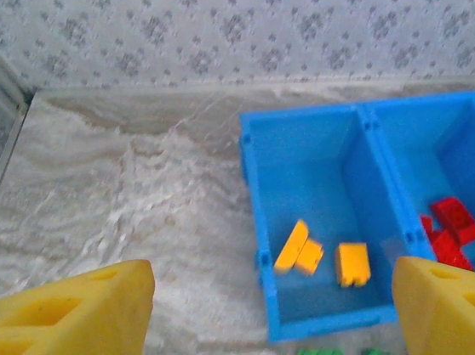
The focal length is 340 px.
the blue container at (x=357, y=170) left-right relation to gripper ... right
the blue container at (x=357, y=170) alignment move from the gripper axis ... right: 0.110 m, down: 0.134 m
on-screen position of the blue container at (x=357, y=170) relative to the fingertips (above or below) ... above
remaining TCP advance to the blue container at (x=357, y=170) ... 0.308 m
